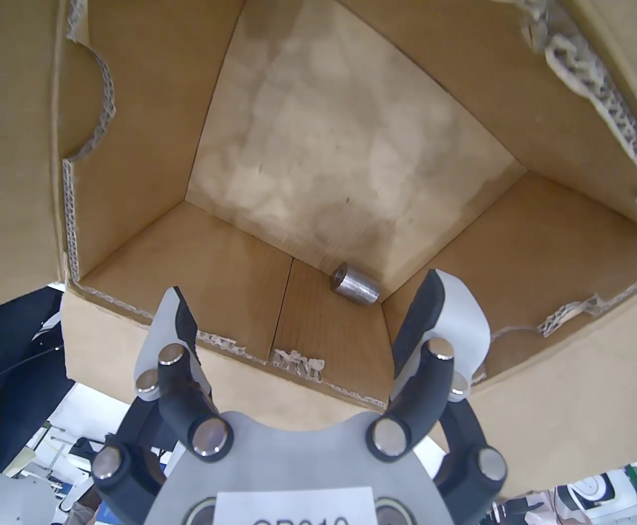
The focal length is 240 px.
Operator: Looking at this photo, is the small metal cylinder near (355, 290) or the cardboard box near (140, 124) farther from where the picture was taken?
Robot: The small metal cylinder is the farther one.
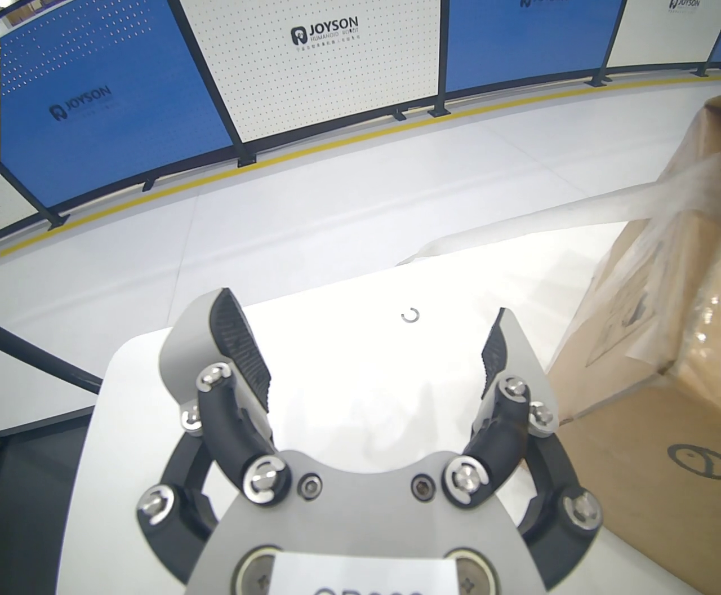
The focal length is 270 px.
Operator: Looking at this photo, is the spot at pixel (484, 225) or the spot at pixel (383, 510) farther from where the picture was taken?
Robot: The spot at pixel (484, 225) is the farther one.
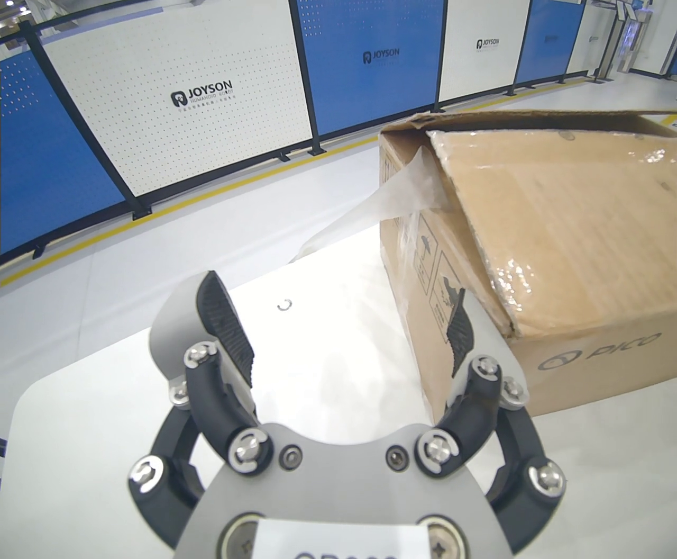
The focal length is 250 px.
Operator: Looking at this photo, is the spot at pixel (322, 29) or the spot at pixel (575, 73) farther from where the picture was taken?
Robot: The spot at pixel (575, 73) is the farther one.
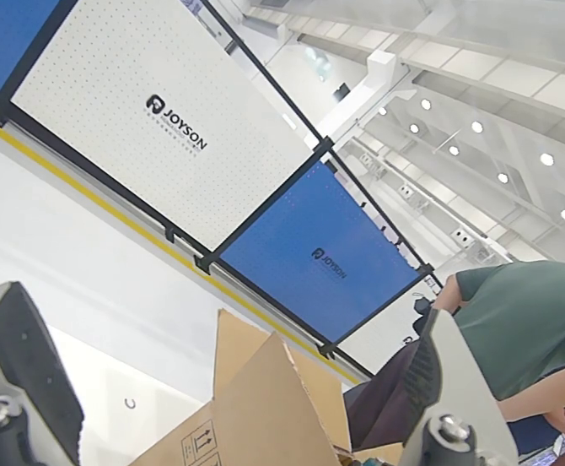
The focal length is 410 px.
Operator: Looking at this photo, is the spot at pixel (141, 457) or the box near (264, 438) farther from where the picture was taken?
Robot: The spot at pixel (141, 457) is the farther one.
